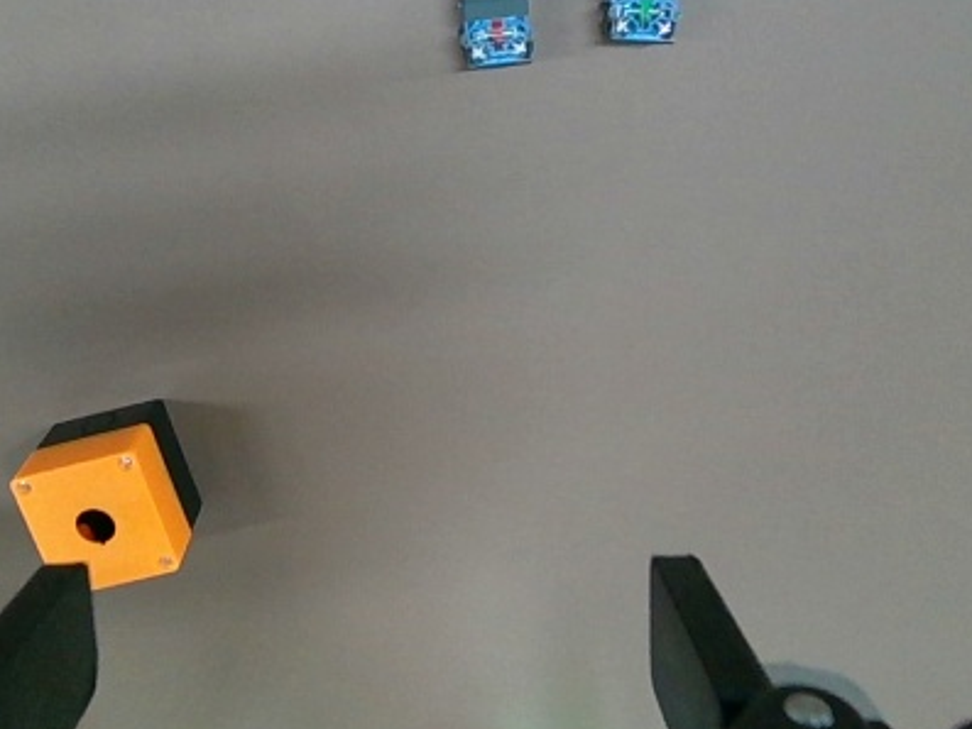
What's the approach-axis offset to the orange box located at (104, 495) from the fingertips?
13.2 inches.
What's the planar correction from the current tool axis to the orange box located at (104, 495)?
Left by 6.4 inches, down by 4.8 inches.
